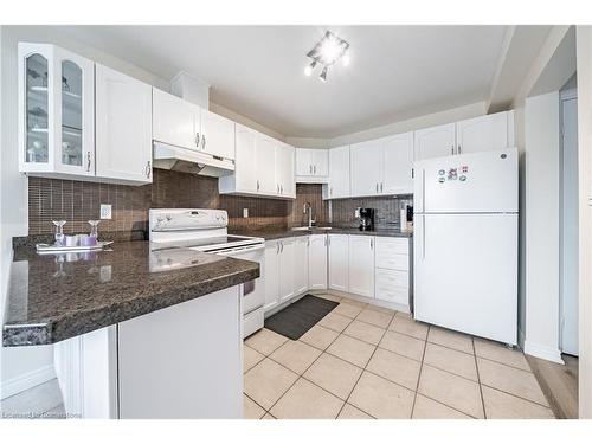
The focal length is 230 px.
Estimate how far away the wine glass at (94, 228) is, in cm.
151.4
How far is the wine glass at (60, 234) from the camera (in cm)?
133.3
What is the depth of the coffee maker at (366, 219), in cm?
317.8
